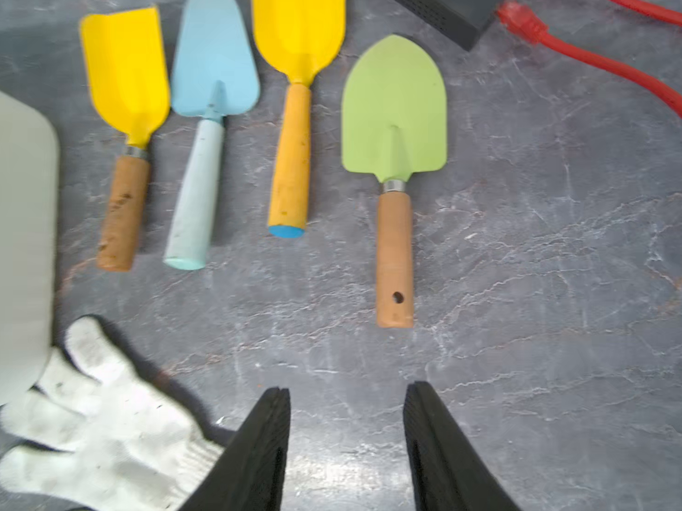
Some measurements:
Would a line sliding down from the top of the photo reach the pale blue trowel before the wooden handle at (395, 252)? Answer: Yes
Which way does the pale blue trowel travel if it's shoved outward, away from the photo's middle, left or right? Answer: Left
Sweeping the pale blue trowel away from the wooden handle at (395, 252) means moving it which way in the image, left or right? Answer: Left
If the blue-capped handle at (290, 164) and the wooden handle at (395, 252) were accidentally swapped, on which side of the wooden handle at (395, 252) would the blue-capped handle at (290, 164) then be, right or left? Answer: Right
